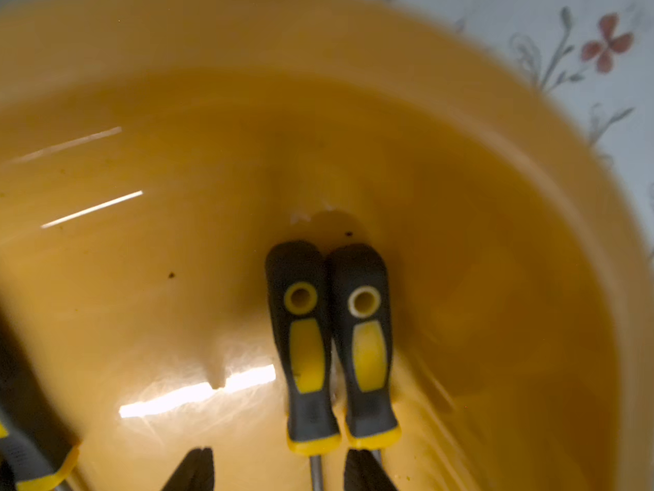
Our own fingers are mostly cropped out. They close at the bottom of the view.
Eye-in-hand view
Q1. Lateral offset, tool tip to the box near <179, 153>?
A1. Left 2.7 centimetres

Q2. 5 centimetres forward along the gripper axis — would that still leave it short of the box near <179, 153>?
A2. No

